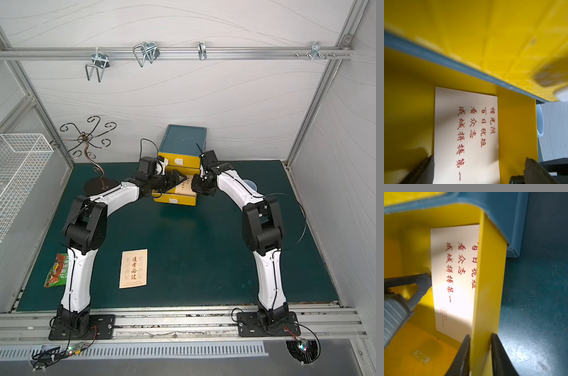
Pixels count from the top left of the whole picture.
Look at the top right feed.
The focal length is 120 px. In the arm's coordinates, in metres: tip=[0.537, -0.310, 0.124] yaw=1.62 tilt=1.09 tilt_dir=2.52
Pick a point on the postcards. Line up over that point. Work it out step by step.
Postcards: pixel (467, 132)
Where the gripper would land: (457, 161)
Gap right in the picture ≈ 0.007 m
Gap up in the picture ≈ 0.027 m
Picture right, in the arm's axes = (cos(yaw), sin(yaw)) = (cos(1.62), sin(1.62)) = (-0.049, 0.999)
Picture up, in the arm's axes = (-sin(yaw), cos(yaw)) = (-0.999, -0.049)
Move = gap right * picture right + gap up * picture up = 0.007 * (-0.049, 0.999) + 0.027 * (-0.999, -0.049) = (-0.027, 0.006) m
New position = tip + move = (0.537, -0.310) + (-0.027, 0.006) = (0.510, -0.304) m
Distance to move = sqrt((-0.027)^2 + 0.006^2) = 0.028 m
Already lined up (within 0.02 m)? 0.028 >= 0.02, so no
